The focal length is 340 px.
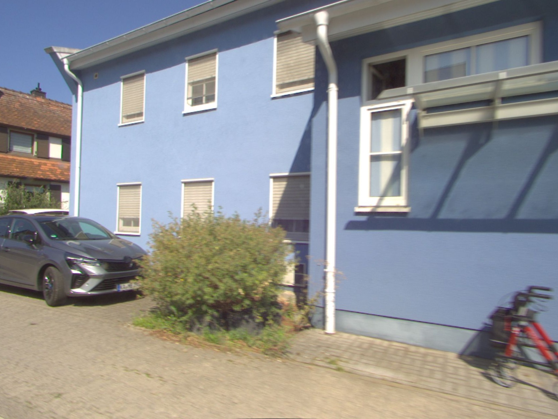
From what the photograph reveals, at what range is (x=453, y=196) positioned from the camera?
3901mm

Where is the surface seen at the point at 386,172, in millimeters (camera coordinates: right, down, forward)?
(1376, -453, 4432)

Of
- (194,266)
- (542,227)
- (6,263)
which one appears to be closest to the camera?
(542,227)

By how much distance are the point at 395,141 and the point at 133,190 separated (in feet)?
22.6

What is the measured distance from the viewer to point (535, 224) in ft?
11.6

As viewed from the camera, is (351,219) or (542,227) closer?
(542,227)

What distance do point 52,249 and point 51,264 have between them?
0.88 feet

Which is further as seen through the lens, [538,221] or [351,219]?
[351,219]

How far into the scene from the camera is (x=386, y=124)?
4.47 metres

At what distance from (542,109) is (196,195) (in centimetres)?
625

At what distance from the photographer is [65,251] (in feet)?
17.7

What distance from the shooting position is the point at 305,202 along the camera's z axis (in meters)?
6.46

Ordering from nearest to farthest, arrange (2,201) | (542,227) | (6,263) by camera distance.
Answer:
(542,227) → (6,263) → (2,201)

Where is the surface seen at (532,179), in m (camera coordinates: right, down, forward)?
(2.59, -0.29, 3.55)

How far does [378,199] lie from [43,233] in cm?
551

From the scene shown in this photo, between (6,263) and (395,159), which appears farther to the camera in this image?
(6,263)

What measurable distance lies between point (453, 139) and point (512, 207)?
93 centimetres

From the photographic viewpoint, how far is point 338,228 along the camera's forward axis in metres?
4.52

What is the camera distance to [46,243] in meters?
5.66

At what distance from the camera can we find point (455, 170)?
391 centimetres

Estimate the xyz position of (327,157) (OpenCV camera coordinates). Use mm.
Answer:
(651, -672, 4647)

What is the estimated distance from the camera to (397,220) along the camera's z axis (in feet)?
13.7

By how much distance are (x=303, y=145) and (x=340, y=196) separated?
2209mm
